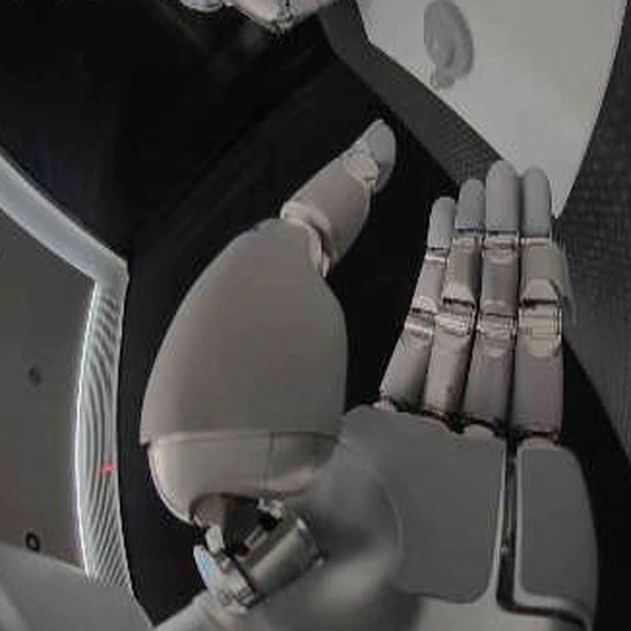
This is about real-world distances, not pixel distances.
The estimated distance from point (453,49) to point (210,180) is 172.2cm.
Measured from the camera, the closer of point (558,169) and point (453,49) is point (558,169).
A straight line from point (558,169) to point (477,144) would be 12.9cm long.
Seen from the camera, point (477,144) lies at a depth of 23.0cm.
From where the picture was taken, point (210,180) is about 157.6cm away.
Straight-line distance, point (473,117) to point (519,138): 7.1cm.
Checking point (537,95) against point (519,138), the one with less depth is point (537,95).
Point (473,117) appears at a camera distance of 20.4cm.
